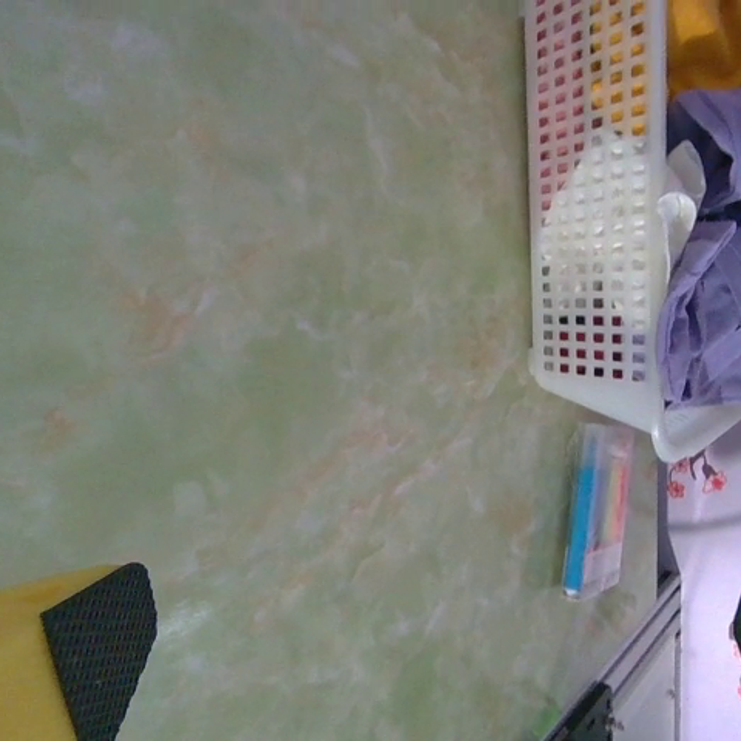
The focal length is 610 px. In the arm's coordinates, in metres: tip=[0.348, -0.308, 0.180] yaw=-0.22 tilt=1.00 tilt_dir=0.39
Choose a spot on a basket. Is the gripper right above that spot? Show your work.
Basket: pixel (590, 232)
Spot straight below the gripper: (53, 455)
Gap right in the picture ≈ 0.266 m
Gap up in the picture ≈ 0.113 m
Picture right, in the arm's axes = (cos(yaw), sin(yaw)) = (cos(-0.22), sin(-0.22)) = (0.976, -0.218)
Picture up, in the arm's axes = (-sin(yaw), cos(yaw)) = (0.218, 0.976)
Move = gap right × picture right + gap up × picture up = 0.266 × (0.976, -0.218) + 0.113 × (0.218, 0.976) = (0.284, 0.052) m
Goal = tip + move = (0.348, -0.308) + (0.284, 0.052) = (0.632, -0.256) m
Distance to move = √(0.284² + 0.052²) = 0.289 m
Lined up (within 0.02 m)? 0.289 ≥ 0.02, so no
